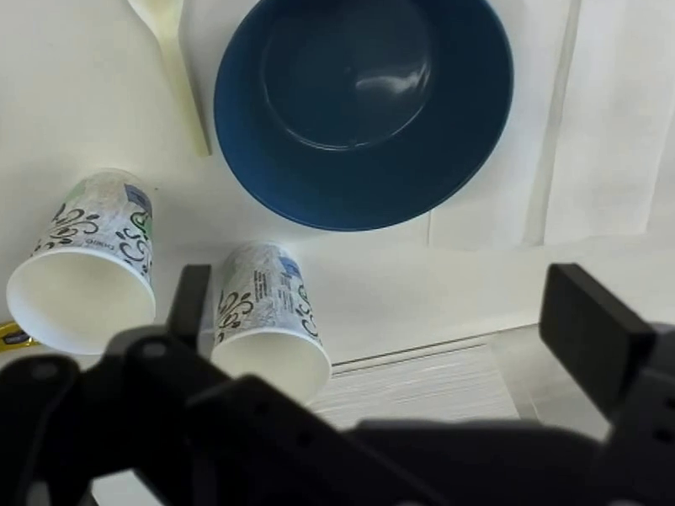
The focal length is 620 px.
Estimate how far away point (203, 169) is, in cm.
46.0
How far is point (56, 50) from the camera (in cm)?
40.4
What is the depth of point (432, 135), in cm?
42.2
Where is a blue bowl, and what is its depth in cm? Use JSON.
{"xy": [364, 94], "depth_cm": 42.7}
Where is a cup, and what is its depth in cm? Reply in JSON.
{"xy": [80, 292], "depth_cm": 38.3}
